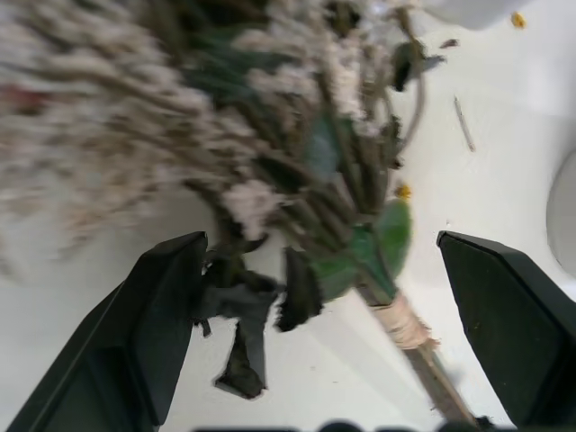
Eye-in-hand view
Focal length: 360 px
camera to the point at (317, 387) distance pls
It's about 147 mm away.
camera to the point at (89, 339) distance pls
It's about 62 mm away.
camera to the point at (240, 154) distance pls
It's about 82 mm away.
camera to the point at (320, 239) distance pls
It's about 96 mm away.
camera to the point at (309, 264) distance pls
It's about 91 mm away.
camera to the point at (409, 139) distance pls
It's about 147 mm away.
